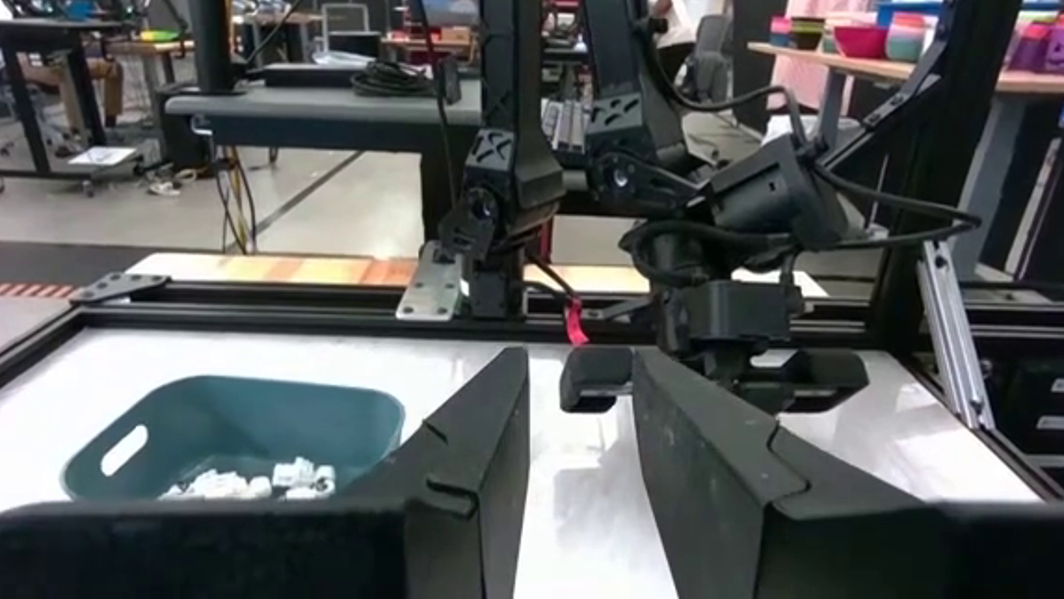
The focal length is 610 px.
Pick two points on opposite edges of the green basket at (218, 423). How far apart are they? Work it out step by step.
True size: about 15.5 cm
Edge pixels: (91, 441), (400, 425)
Size in the image = sqrt((400 - 91)^2 + (441 - 425)^2) = 309 px
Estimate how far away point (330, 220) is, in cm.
314.2
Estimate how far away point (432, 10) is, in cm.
79.2
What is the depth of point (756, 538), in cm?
6.1
